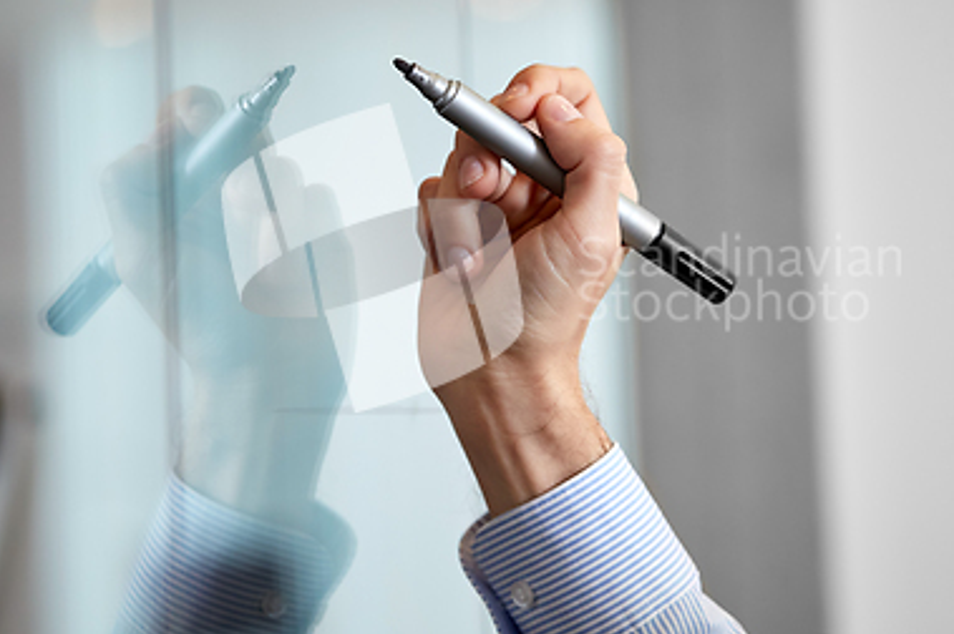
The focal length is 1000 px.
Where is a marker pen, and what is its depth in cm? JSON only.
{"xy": [555, 179], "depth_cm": 33.0}
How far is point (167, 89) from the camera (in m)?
0.26
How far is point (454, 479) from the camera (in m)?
0.35
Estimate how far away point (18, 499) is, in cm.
22.3
